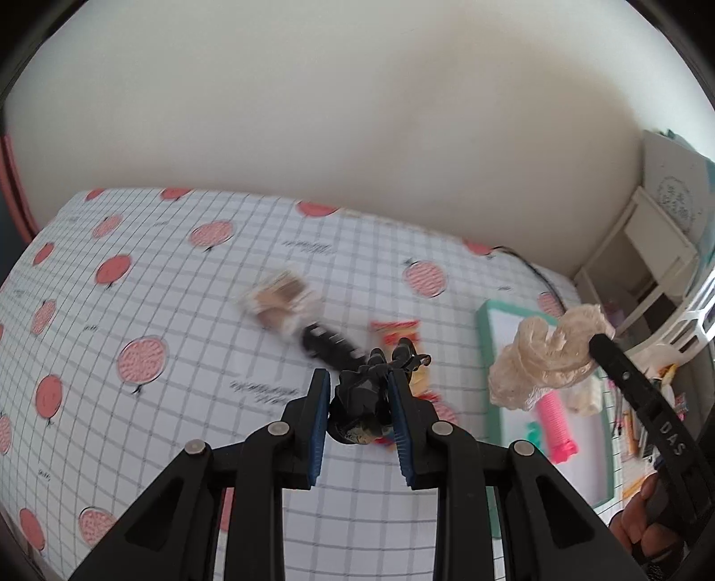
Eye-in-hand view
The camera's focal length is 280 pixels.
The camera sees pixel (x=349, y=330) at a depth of 0.31 m.
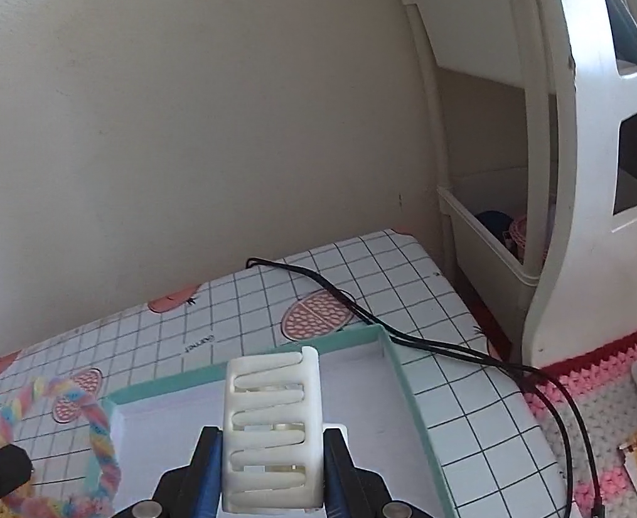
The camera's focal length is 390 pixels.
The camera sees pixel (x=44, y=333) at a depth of 0.50 m.
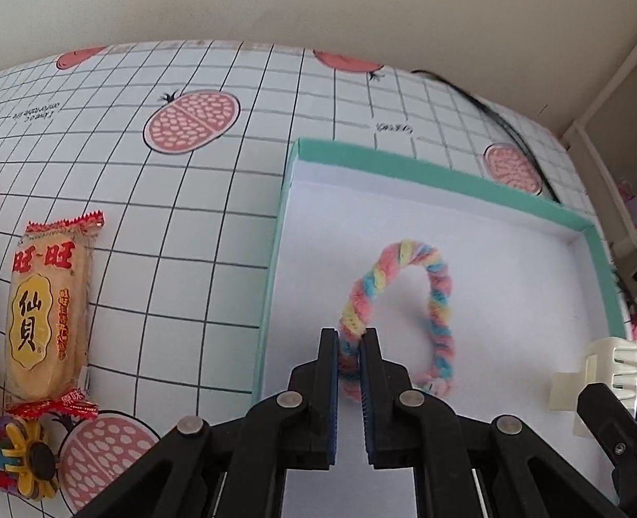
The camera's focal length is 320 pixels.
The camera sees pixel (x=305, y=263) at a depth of 0.15 m.
